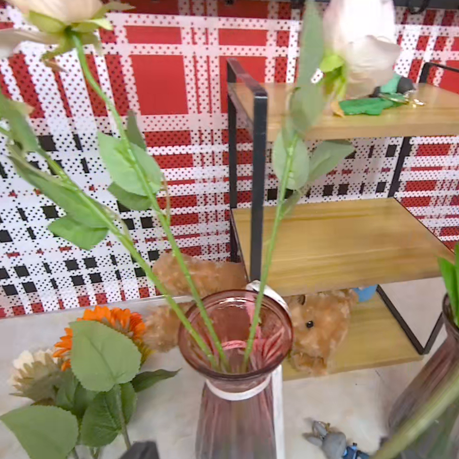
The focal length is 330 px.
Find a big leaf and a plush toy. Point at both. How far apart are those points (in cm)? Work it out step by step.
Big leaf: at (43, 426), depth ≈ 39.4 cm
Plush toy: at (320, 311), depth ≈ 46.1 cm
Offset across the image ≈ 36.8 cm
Depth offset = 46.1 − 39.4 = 6.7 cm
Total distance = √(offset across the image² + depth offset²) = √(36.8² + 6.7²) = 37.4 cm
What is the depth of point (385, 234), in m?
0.484
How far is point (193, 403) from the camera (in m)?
0.463
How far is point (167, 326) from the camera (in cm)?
45.0
